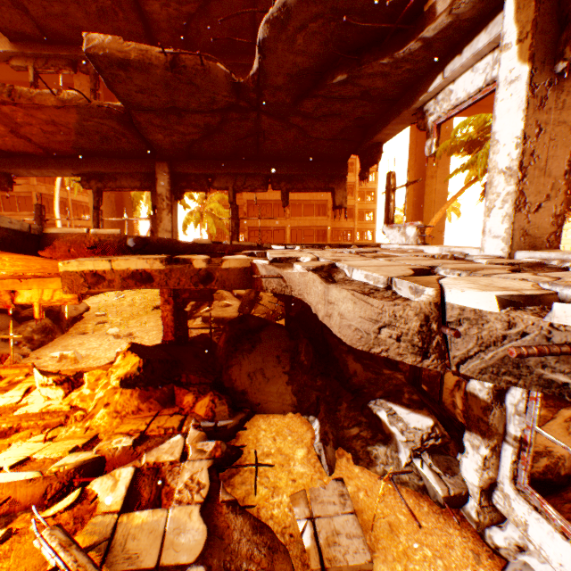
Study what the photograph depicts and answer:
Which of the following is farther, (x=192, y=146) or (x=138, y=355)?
(x=192, y=146)

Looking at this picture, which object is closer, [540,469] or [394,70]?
[540,469]

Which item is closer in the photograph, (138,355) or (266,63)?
(266,63)

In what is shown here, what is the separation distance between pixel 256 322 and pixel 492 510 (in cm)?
526

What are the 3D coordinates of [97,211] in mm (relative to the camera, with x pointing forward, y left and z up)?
(7539, 4959, 1967)

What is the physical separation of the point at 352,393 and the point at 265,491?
2.27m

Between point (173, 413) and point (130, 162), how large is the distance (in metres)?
6.32

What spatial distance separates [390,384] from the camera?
17.2 ft

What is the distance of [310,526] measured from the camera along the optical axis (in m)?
3.36

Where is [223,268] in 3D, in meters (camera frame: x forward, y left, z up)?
(3.19, 0.69, 0.18)

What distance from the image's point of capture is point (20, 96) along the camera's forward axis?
5.16 metres

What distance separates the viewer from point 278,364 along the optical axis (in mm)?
6047

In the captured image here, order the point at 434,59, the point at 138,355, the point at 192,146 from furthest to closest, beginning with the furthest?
1. the point at 192,146
2. the point at 138,355
3. the point at 434,59

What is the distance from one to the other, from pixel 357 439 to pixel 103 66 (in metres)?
6.96

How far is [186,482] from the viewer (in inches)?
144

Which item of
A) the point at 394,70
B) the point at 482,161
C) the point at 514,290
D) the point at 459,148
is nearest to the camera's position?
the point at 514,290

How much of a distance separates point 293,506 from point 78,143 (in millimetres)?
8382

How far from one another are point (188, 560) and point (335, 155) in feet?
26.7

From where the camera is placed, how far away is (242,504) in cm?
369

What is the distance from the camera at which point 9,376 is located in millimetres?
7152

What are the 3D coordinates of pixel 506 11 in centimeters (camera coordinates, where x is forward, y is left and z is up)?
(291, -225, 279)

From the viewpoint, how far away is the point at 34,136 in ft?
20.6

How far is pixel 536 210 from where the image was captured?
292 cm
